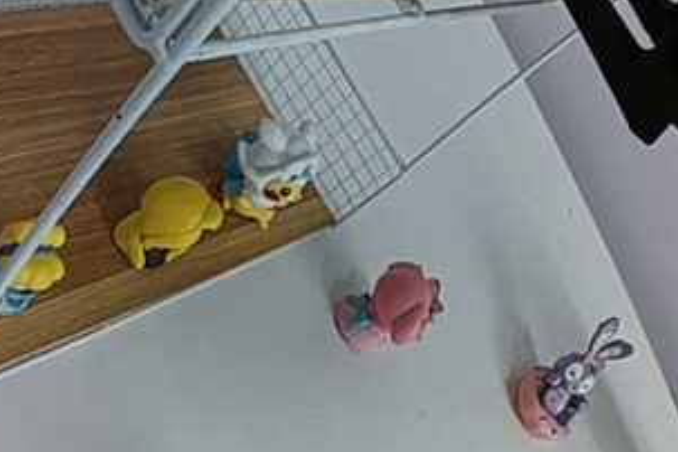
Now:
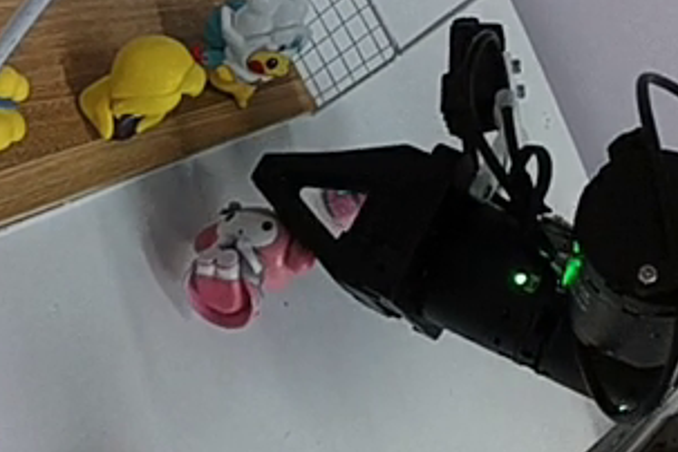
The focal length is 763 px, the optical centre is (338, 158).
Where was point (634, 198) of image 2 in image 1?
moved
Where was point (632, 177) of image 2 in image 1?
moved
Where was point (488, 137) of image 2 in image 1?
moved
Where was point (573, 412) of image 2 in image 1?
out of view
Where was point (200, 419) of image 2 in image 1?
out of view
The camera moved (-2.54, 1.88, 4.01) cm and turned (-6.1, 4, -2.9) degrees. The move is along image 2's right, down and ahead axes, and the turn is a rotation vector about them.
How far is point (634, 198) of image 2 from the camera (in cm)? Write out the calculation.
Same point in image 1: it moved, so can't triangulate
Depth ≈ 22.5 cm
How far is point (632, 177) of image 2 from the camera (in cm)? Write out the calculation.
Same point in image 1: it moved, so can't triangulate
Depth ≈ 22.8 cm
